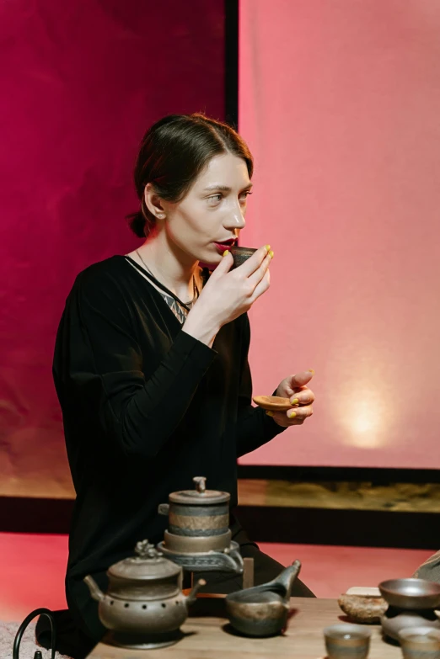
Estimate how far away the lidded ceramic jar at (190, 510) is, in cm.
251.7
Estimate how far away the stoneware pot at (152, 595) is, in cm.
241.4
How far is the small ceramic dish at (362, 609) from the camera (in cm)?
254.9
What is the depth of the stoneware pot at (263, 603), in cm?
248.6
